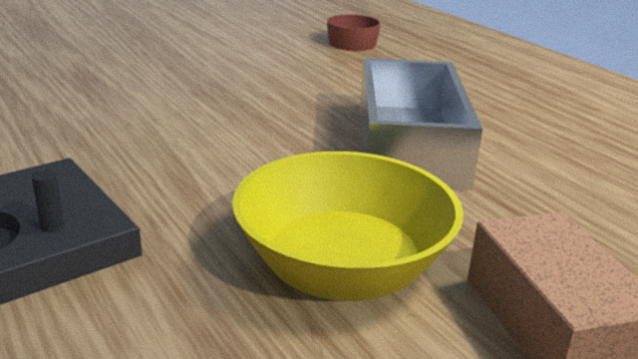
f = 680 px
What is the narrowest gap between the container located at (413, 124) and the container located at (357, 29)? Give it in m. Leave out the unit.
0.141
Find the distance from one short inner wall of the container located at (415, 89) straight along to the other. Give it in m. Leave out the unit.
0.109
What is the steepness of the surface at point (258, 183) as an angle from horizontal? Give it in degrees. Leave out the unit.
66
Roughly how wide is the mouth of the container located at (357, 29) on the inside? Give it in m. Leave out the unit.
0.048
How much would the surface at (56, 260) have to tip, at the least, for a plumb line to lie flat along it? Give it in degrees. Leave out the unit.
1
